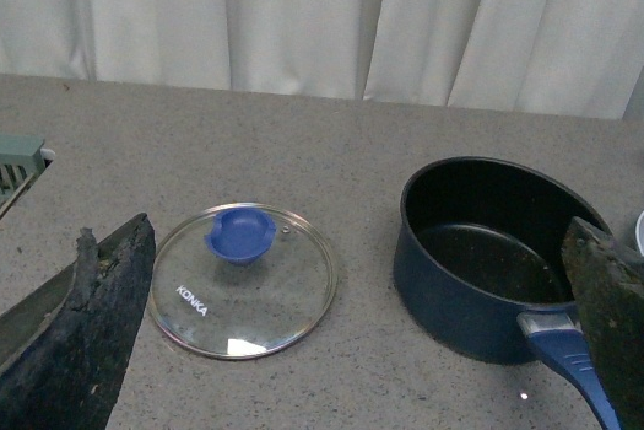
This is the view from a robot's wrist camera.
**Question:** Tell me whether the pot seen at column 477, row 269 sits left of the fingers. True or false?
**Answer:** false

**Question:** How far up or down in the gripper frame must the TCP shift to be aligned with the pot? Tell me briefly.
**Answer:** Shift 266 mm down to line up.

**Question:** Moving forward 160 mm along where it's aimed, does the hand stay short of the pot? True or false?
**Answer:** true

